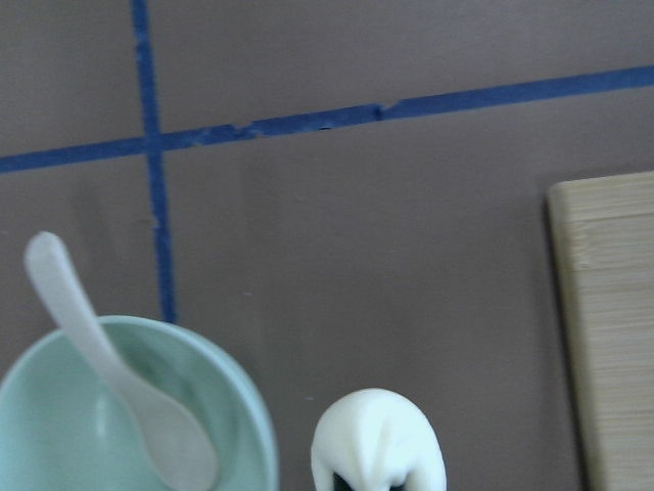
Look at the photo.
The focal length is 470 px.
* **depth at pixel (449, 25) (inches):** 9.7
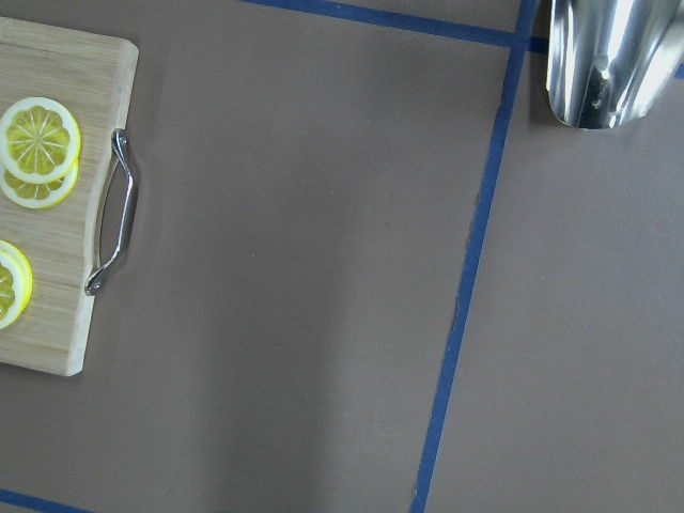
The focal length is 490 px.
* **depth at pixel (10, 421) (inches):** 14.6
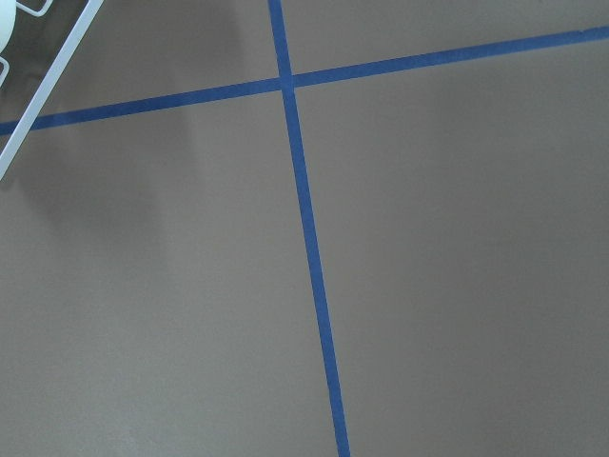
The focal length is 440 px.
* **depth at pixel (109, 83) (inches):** 13.8
